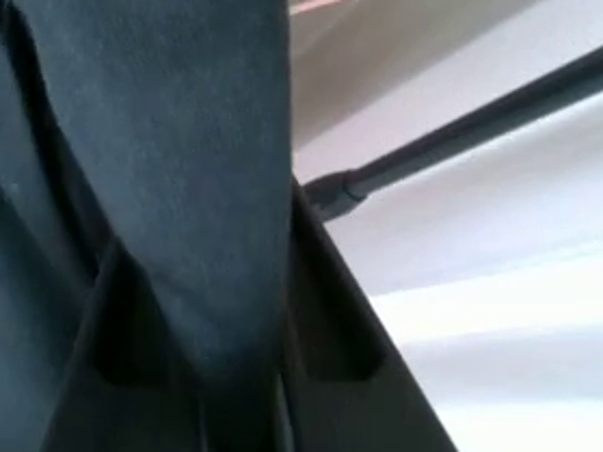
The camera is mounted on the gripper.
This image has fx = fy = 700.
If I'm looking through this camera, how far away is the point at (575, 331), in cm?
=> Approximately 84.2 cm.
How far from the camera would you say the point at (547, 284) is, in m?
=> Its depth is about 0.827 m.
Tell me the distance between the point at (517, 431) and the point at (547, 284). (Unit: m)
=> ~0.263 m
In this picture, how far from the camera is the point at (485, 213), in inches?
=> Looks like 33.0 in.
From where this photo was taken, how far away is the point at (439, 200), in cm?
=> I'd say 89.4 cm.
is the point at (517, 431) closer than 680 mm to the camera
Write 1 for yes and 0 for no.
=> 0
